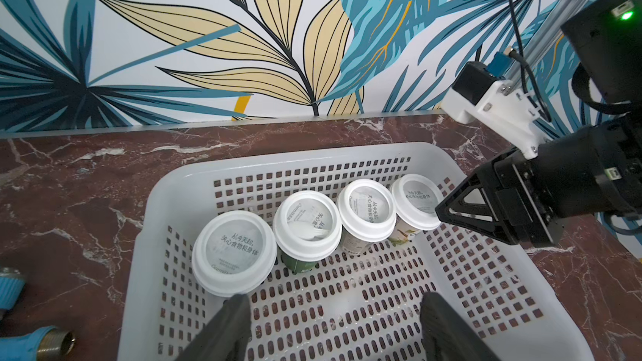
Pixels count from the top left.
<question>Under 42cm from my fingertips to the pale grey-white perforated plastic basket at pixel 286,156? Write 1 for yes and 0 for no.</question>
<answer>1</answer>
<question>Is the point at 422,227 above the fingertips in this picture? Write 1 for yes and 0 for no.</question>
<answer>1</answer>
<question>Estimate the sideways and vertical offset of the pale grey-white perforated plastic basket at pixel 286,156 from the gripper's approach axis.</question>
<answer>left by 5.3cm, then down by 3.8cm</answer>
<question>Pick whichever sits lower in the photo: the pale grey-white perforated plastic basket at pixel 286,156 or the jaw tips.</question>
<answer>the jaw tips</answer>
